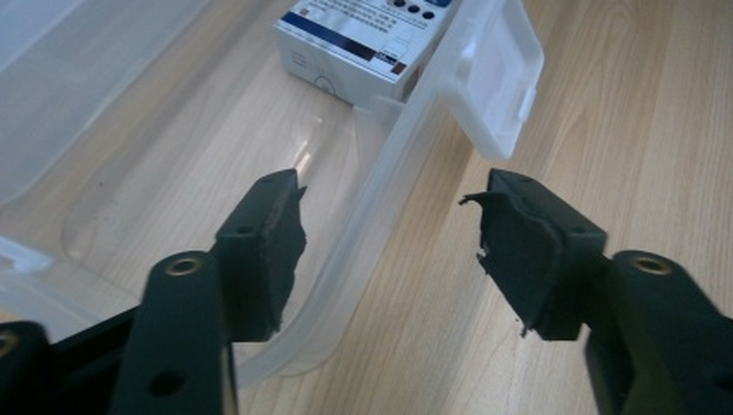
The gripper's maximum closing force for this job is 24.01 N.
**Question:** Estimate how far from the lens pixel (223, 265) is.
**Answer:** 78 millimetres

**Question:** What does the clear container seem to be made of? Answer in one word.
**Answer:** Plastic

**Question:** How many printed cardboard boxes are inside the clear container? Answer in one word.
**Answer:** One

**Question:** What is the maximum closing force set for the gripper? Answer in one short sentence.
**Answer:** The maximum closing force is 24.01 N.

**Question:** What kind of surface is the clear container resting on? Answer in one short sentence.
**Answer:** It is resting on a light surface with a wood grain.

